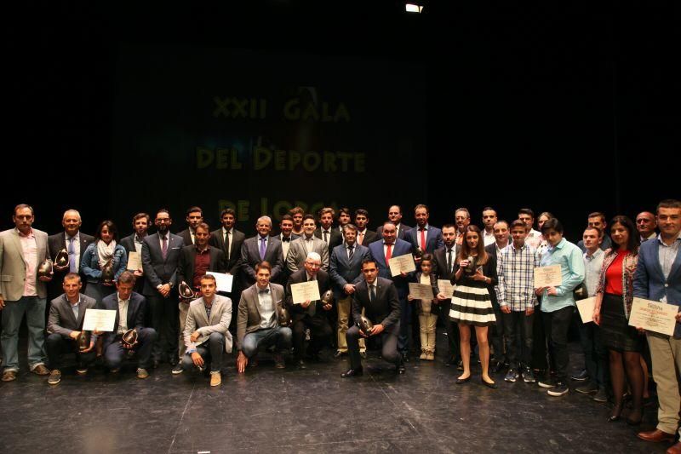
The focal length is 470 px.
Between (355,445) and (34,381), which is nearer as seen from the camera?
(355,445)

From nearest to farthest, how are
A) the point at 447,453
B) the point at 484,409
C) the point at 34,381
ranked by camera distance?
the point at 447,453 < the point at 484,409 < the point at 34,381

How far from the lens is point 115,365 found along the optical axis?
4.86 meters

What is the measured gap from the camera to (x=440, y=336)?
6863 millimetres

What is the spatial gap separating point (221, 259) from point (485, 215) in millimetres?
3177

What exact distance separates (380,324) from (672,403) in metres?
2.55

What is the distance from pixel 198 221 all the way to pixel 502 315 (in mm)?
3718

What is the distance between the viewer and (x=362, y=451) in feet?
10.4

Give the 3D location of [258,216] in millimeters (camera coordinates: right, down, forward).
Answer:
(-1310, -163, 7465)

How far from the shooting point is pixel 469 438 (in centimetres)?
340

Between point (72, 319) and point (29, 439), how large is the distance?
5.79 ft

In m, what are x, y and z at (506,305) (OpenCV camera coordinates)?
(1.65, 0.78, 4.66)

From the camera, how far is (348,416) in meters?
3.79

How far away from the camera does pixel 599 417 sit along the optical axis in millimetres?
3803

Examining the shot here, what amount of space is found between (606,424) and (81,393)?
455 centimetres

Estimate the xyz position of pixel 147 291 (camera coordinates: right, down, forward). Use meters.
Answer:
(-2.20, 0.74, 5.34)

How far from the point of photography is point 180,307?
5.24m

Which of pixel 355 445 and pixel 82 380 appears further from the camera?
pixel 82 380

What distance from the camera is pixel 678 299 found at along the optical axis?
3.27 m

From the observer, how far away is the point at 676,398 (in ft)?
11.1

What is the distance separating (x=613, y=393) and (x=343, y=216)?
3705 mm

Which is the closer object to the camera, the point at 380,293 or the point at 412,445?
the point at 412,445

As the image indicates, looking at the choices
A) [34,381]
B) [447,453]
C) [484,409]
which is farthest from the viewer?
[34,381]
